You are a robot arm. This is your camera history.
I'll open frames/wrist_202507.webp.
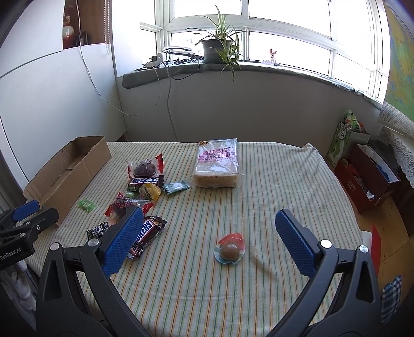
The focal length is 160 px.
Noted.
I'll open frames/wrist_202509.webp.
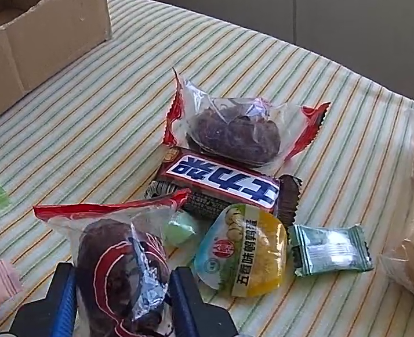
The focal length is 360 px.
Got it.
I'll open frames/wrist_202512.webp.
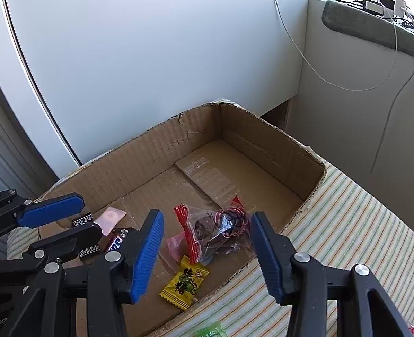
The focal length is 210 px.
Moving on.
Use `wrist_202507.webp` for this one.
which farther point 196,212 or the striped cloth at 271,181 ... striped cloth at 271,181
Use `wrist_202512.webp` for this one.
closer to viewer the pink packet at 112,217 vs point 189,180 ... pink packet at 112,217
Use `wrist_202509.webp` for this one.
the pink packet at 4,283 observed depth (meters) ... 0.121
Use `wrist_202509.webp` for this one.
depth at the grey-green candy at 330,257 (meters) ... 0.164
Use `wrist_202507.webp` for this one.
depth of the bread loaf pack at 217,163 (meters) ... 0.293
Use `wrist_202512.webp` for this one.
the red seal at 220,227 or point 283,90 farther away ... point 283,90
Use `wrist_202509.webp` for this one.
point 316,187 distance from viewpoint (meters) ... 0.198
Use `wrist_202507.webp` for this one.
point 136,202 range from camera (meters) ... 0.234
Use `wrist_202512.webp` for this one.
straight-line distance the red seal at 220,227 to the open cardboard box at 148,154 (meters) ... 0.129
